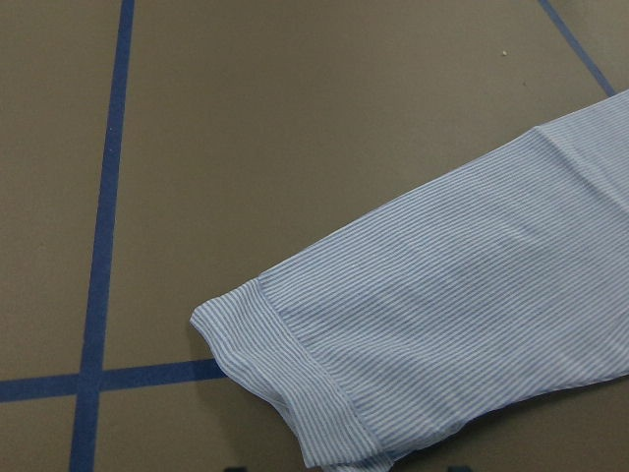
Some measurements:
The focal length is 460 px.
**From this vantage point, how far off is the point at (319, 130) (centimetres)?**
32.2 cm.

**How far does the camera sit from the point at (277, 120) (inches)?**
The camera is 12.6 in from the point at (277, 120).

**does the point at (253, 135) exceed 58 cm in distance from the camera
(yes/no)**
No

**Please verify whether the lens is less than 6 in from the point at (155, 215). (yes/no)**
No

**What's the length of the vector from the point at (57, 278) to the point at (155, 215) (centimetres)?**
It comes to 6.1 cm.

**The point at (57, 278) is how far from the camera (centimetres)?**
It's about 23.8 cm away.

